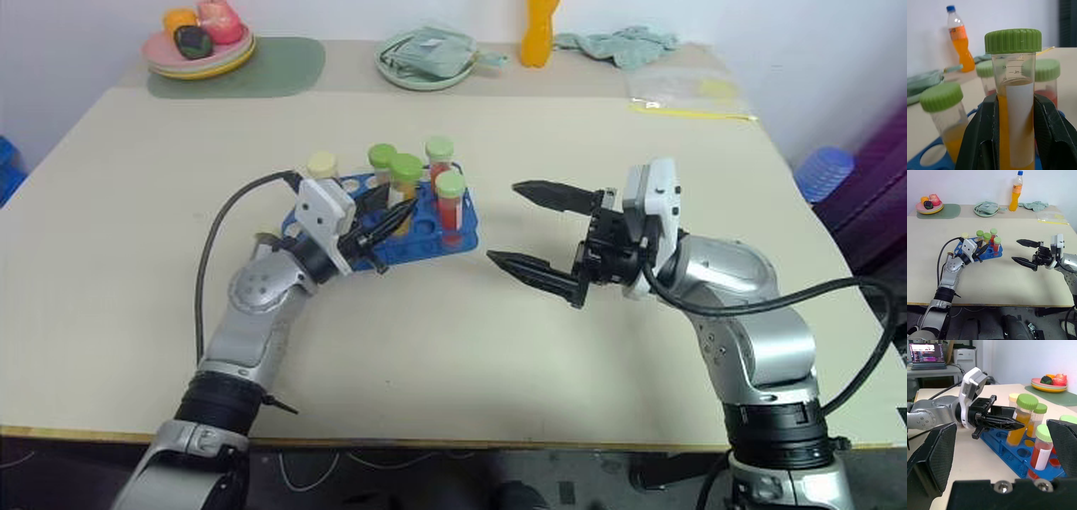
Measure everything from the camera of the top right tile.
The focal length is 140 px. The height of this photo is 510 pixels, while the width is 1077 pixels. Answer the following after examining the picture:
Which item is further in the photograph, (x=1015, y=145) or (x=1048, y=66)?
(x=1048, y=66)

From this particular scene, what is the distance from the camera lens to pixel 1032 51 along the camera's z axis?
0.238 feet

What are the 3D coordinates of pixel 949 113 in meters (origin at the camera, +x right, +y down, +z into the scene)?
(-0.035, 0.024, 0.118)

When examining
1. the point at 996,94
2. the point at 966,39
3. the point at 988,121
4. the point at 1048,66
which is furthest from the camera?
the point at 966,39

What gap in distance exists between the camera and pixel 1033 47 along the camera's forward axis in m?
0.072

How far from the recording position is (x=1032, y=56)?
0.255 feet

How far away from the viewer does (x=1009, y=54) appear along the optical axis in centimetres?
7.4

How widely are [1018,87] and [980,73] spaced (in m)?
0.092

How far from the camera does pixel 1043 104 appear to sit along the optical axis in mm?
75

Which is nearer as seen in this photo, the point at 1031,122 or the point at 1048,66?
the point at 1031,122

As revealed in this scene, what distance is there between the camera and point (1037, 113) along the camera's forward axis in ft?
0.256

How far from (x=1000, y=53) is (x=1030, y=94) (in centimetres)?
2.9

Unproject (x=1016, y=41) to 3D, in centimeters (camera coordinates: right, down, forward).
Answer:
(1.2, -2.2, 6.9)

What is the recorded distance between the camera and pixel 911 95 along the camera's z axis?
0.424 m

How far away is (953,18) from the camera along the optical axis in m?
0.526

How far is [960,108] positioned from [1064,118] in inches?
3.45

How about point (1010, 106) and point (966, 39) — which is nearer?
point (1010, 106)

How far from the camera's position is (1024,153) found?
8.6 centimetres

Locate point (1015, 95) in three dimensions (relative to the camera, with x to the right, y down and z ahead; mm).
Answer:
(14, 6, 77)

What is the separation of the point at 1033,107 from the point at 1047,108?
0.015 metres

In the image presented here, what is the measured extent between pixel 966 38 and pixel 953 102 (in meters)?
0.492

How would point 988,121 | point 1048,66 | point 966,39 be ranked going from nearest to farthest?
point 988,121
point 1048,66
point 966,39

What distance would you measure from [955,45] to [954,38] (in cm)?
2.9
